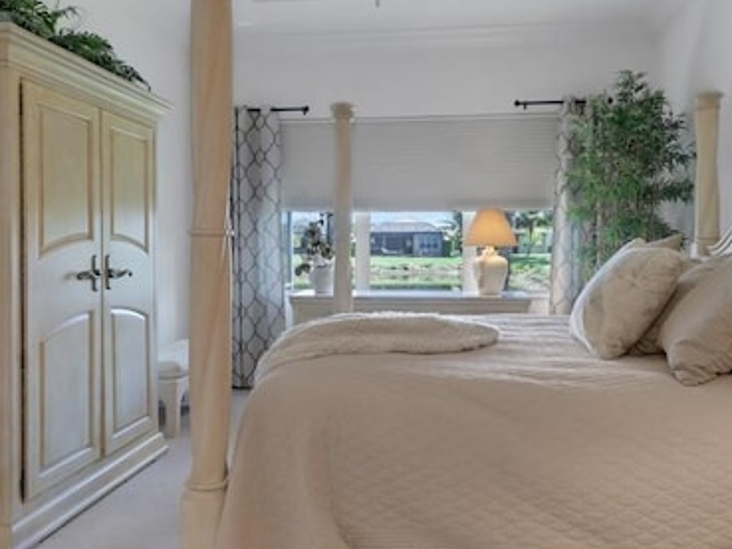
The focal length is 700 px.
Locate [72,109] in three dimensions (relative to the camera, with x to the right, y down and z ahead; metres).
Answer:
(-1.19, -0.67, 2.79)

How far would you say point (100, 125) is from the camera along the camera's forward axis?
3022 millimetres

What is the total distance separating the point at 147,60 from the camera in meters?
4.57

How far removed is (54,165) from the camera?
266 centimetres

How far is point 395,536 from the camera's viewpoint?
69.2 inches

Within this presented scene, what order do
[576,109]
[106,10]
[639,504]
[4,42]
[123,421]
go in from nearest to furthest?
[639,504]
[4,42]
[123,421]
[106,10]
[576,109]

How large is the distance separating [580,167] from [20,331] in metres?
3.34

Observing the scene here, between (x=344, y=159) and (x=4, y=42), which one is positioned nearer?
(x=4, y=42)

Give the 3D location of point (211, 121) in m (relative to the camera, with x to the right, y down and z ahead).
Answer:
(-0.39, -0.38, 1.72)

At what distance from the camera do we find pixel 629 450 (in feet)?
5.55

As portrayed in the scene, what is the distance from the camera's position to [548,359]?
2.16 m

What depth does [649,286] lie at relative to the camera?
7.28 ft

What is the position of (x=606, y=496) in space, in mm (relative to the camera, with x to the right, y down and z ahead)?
(569, 531, 1689)

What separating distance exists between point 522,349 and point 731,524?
0.83 metres

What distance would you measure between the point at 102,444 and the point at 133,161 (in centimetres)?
134

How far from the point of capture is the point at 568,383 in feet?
6.08

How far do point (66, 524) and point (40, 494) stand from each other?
0.64ft

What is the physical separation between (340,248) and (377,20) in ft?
6.41

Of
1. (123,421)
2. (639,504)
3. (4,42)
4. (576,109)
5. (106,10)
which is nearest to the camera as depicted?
(639,504)

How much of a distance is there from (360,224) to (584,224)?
1.64 meters

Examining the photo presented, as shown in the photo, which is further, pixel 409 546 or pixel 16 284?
pixel 16 284

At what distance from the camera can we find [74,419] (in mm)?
2804

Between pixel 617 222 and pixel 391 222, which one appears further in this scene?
pixel 391 222
